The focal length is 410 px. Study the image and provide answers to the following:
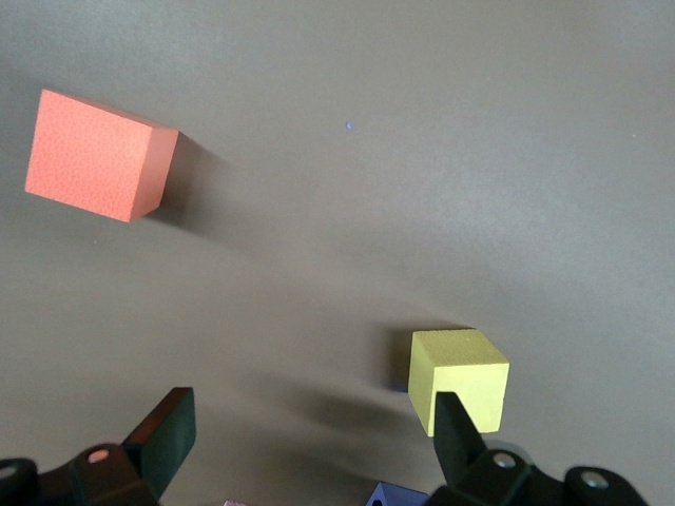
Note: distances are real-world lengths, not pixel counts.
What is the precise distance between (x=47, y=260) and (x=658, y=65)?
0.492 metres

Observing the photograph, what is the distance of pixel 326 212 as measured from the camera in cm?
31.9

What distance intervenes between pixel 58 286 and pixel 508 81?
0.378 metres

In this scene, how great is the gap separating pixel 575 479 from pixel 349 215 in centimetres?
24.6

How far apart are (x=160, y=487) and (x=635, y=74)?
1.319 ft

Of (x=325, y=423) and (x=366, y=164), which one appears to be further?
(x=325, y=423)

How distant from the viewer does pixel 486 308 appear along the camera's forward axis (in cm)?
35.7

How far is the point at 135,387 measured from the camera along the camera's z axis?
0.342 meters

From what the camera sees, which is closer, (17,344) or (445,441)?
(445,441)

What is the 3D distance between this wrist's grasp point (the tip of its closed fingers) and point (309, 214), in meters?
0.182

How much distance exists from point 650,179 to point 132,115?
40.7 centimetres

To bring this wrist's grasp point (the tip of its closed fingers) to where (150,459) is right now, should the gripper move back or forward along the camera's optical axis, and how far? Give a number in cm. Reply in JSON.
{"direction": "back", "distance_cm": 4.8}

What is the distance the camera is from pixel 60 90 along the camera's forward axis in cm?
27.8

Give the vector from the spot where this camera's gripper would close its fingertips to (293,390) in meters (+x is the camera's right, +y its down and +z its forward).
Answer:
(-0.031, 0.055, 0.194)

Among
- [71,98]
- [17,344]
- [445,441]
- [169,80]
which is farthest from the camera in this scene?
[17,344]

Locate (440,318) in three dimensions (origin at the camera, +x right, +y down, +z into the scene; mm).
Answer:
(86, 53, 355)

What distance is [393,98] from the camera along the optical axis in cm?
30.1

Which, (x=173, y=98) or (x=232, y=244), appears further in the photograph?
(x=232, y=244)

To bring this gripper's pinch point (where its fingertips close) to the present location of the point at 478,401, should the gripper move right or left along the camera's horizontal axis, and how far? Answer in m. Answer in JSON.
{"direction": "right", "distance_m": 0.115}

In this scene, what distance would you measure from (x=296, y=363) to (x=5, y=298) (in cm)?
23.1

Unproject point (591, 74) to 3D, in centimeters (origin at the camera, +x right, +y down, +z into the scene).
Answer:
(19.2, -14.1, 31.1)

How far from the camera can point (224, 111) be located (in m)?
0.292

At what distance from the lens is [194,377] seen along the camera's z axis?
0.345m

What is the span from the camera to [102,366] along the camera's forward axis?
0.334 metres

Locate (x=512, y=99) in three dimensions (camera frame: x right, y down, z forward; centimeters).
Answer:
(13.1, -12.1, 31.0)

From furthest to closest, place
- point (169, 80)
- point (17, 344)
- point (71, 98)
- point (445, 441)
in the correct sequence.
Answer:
point (17, 344)
point (169, 80)
point (71, 98)
point (445, 441)

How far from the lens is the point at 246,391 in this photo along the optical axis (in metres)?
0.354
